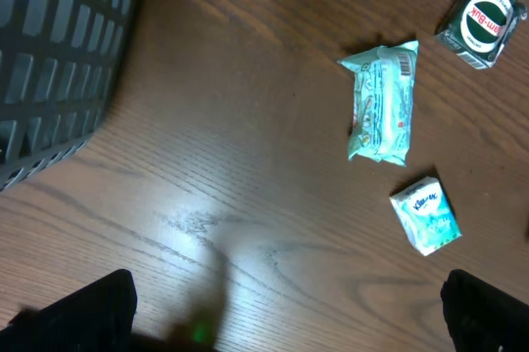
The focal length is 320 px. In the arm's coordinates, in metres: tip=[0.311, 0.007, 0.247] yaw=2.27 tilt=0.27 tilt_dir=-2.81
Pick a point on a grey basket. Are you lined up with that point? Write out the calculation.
Grey basket: at (47, 43)
Where the gripper would land: (262, 160)
Offset right in the image ≈ -0.119 m
Offset up in the image ≈ 0.087 m
Image right, in the arm's axes = (cos(yaw), sin(yaw)) = (cos(2.27), sin(2.27)) = (-0.644, 0.765)
Image up, in the arm's axes = (-sin(yaw), cos(yaw)) = (-0.765, -0.644)
Move = offset right · image right + offset up · image up = -0.119 · (-0.644, 0.765) + 0.087 · (-0.765, -0.644) = (0.010, -0.147) m
Target = tip + move = (0.311, 0.007) + (0.010, -0.147) = (0.321, -0.140) m
Length of the move = √(0.010² + (-0.147)²) = 0.147 m
Lined up (within 0.02 m)? 0.147 ≥ 0.02, so no
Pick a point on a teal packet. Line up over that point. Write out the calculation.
Teal packet: at (380, 66)
Where the gripper would land: (262, 160)
Offset right in the image ≈ 0.110 m
Offset up in the image ≈ 0.095 m
Image right, in the arm's axes = (cos(yaw), sin(yaw)) = (cos(2.27), sin(2.27)) = (-0.644, 0.765)
Image up, in the arm's axes = (-sin(yaw), cos(yaw)) = (-0.765, -0.644)
Move = offset right · image right + offset up · image up = 0.110 · (-0.644, 0.765) + 0.095 · (-0.765, -0.644) = (-0.144, 0.023) m
Target = tip + move = (0.311, 0.007) + (-0.144, 0.023) = (0.167, 0.030) m
Length of the move = √((-0.144)² + 0.023²) = 0.146 m
Lined up already (within 0.02 m)? 0.146 ≥ 0.02, so no
